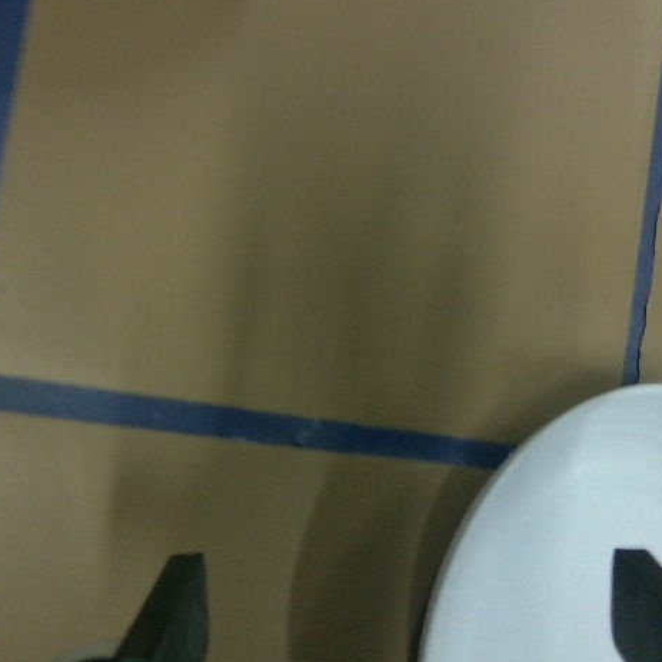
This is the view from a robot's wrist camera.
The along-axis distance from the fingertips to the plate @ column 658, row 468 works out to 0.107m.
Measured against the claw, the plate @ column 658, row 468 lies right.
